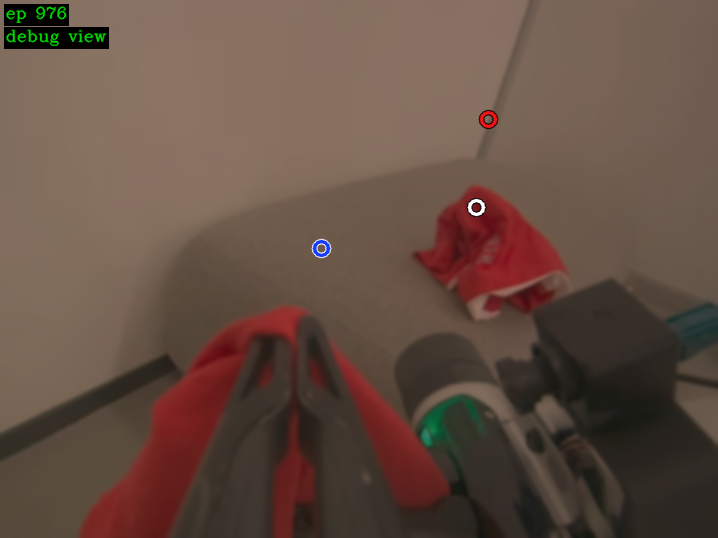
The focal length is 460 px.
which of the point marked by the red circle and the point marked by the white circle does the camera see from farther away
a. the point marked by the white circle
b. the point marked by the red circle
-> b
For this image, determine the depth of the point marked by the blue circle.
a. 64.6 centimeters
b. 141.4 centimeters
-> a
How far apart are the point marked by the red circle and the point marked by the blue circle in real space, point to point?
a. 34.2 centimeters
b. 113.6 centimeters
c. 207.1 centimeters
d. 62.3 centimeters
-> b
